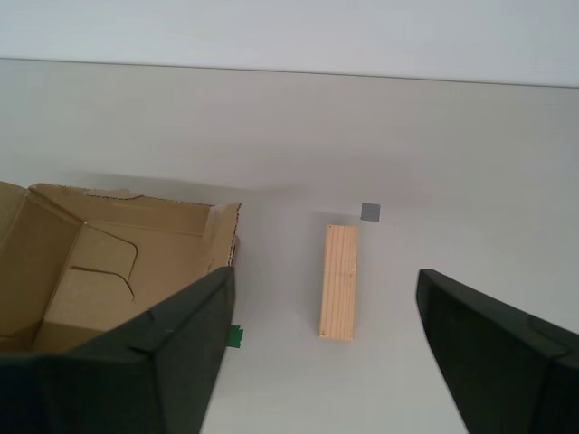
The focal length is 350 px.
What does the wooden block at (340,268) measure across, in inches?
About 1.3 in, judging by the image.
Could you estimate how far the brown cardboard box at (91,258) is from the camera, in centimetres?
Its depth is about 46.7 cm.
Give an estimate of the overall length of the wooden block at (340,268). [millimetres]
My estimate is 124 mm.
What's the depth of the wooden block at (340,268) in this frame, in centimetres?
The depth is 38.5 cm.
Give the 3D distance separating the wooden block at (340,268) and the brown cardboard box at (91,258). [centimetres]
approx 33.1 cm
